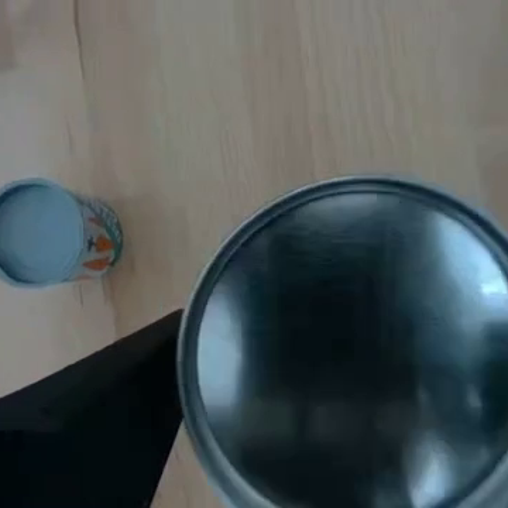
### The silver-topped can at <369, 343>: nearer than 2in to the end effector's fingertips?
Yes

